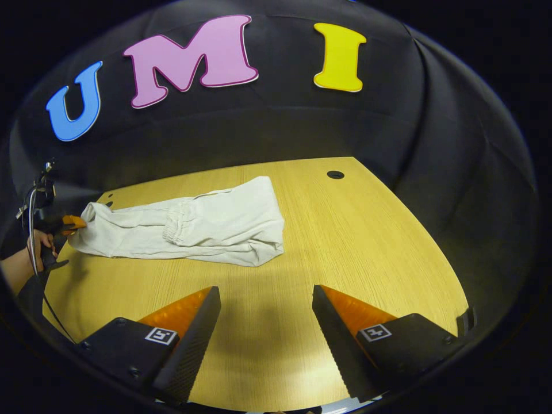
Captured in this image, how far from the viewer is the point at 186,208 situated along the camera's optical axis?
1.309 ft

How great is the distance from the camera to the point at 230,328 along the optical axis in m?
0.221

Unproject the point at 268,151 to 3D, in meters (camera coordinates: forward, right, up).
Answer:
(0.589, -0.024, 0.211)

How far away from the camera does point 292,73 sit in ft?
1.217

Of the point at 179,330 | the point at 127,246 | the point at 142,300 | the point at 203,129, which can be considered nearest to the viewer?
the point at 179,330

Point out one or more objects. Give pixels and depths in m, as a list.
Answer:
- wooden table (355, 247): 0.335 m
- gathered waist (175, 223): 0.354 m

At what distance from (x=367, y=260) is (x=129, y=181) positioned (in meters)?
0.846

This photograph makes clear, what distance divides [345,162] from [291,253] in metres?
0.458

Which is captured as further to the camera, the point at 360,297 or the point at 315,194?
the point at 315,194

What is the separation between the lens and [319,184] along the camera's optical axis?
0.517m

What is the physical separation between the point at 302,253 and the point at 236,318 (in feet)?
0.594

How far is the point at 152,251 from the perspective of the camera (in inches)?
13.32

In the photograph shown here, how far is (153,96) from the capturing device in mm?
334

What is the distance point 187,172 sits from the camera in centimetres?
60.0

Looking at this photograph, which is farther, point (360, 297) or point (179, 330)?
point (360, 297)

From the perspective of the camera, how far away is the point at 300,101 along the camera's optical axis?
1.474ft

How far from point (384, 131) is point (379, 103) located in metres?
0.128

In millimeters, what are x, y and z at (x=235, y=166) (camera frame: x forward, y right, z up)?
(623, -141, 163)
